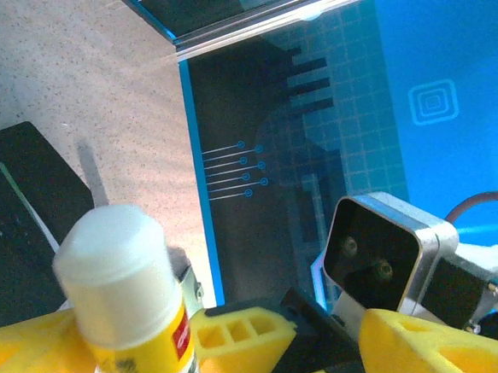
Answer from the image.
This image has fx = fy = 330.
how to center the jaws on the glue stick located at <135, 299>? left or right, up or down, how much
[A] left: 0.018m, then up: 0.027m
[B] left: 0.018m, then down: 0.027m
=> A
The envelope located at <3, 221> sits on which side of the fingers, left or right?
[A] left
[B] right
=> A
How far ahead of the fingertips is the envelope located at <3, 221>, measured along the gripper's pointing direction?
[A] 0.188m
[B] 0.284m
[C] 0.082m
[D] 0.124m
=> A
